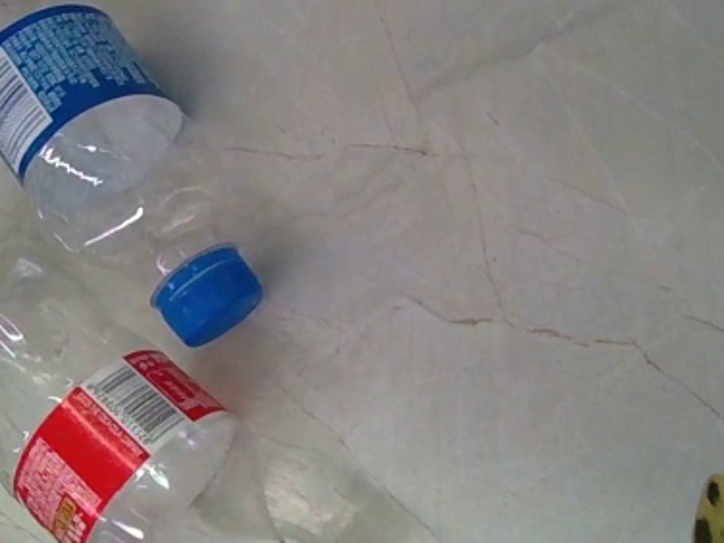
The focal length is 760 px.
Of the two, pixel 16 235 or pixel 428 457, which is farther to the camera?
pixel 16 235

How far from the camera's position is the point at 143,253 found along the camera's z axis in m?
0.23

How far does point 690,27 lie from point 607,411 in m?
0.11

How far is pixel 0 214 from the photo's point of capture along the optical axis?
300 millimetres

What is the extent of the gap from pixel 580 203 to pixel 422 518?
10.5 centimetres

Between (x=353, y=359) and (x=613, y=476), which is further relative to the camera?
(x=353, y=359)

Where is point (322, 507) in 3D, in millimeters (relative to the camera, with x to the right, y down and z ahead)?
(-13, 75, 246)

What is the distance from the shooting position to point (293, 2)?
253 mm

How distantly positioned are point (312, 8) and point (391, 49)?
0.03m

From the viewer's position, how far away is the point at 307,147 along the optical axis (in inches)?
9.85

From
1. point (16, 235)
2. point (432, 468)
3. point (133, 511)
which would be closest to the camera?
point (133, 511)

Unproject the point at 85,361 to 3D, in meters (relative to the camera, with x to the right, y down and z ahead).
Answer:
(-0.083, 0.027, 0.224)

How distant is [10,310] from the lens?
0.762 ft

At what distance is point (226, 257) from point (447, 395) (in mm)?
79

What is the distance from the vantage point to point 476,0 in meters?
0.23

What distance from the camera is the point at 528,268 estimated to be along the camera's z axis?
0.22 m

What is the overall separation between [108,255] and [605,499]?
6.36 inches

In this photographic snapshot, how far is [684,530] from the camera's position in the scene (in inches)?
8.18

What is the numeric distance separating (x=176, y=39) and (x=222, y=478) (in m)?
0.15

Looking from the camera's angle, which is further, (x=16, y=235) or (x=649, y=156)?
(x=16, y=235)

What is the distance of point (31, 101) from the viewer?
22.2 centimetres

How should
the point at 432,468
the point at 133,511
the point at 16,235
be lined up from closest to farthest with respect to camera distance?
the point at 133,511 → the point at 432,468 → the point at 16,235

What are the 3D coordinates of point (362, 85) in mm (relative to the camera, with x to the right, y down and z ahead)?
(0, -60, 243)
